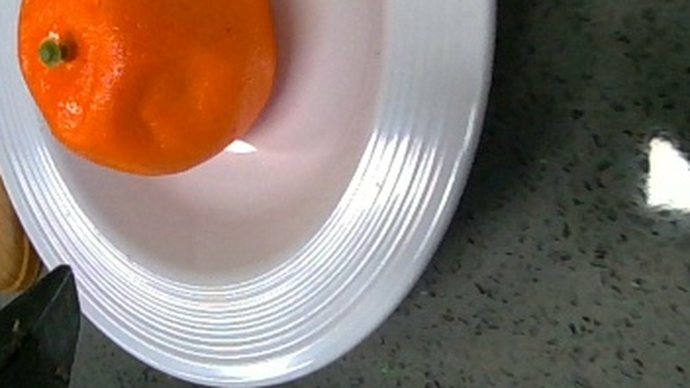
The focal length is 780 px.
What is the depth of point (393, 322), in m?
0.23
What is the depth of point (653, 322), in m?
0.17
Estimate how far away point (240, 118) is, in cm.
22.0
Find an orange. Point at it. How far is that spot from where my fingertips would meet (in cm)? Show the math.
Where the fingertips would meet: pixel (380, 286), depth ≈ 10.0 cm
Orange: pixel (146, 24), depth ≈ 19.4 cm
Ahead = object depth - fingertip depth = 19.4 - 10.0 = 9.4 cm
Right of the fingertips ≈ -5.1 cm
Down from the fingertips ≈ -4.4 cm
Total distance = √(ahead² + right² + down²) = √(9.4² + (-5.1)² + (-4.4)²) = 11.6 cm
